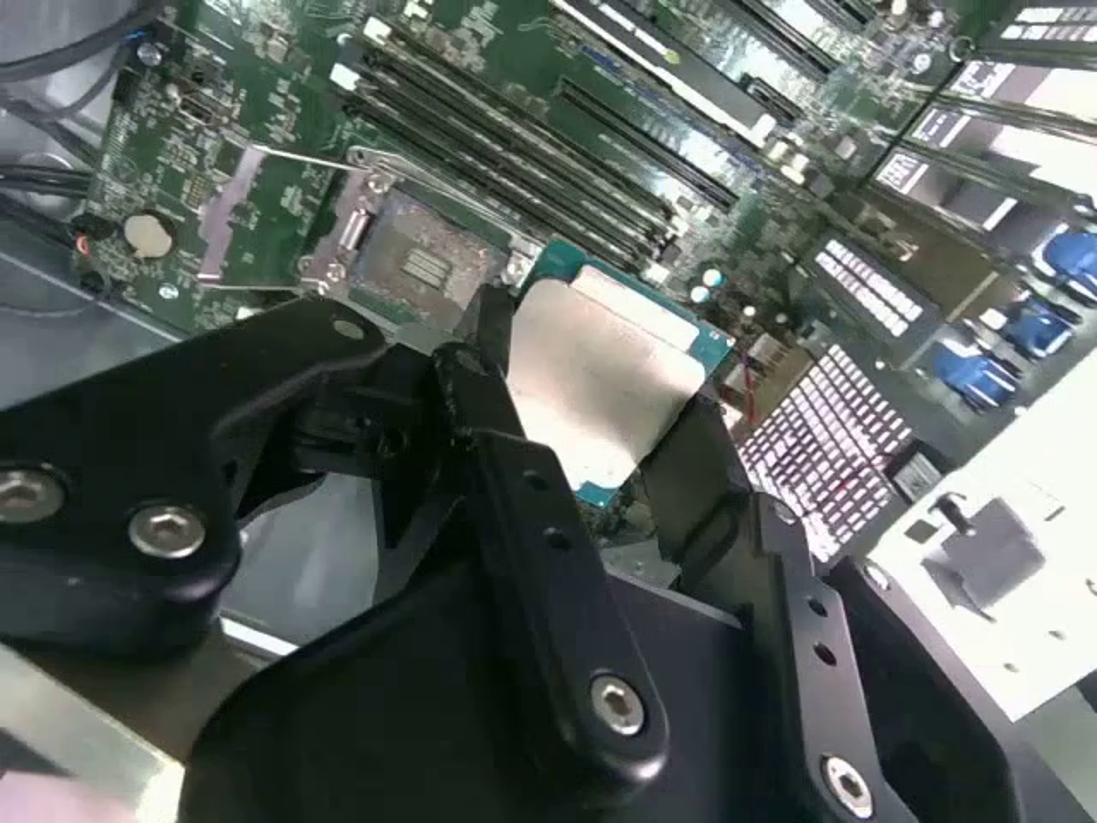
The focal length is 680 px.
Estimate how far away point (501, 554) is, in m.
0.07
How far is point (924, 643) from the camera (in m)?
0.10
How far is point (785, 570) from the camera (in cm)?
9.8
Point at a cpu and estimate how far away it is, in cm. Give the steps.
Pixel: (604, 390)
Endpoints: (518, 306), (667, 427)
Span in pixels = √((667 − 518)² + (427 − 306)²) = 192 px
True span ≈ 4.3 cm
Depth = focal length × true span ÷ span in pixels = 680 × 4.3 ÷ 192 = 15.2 cm
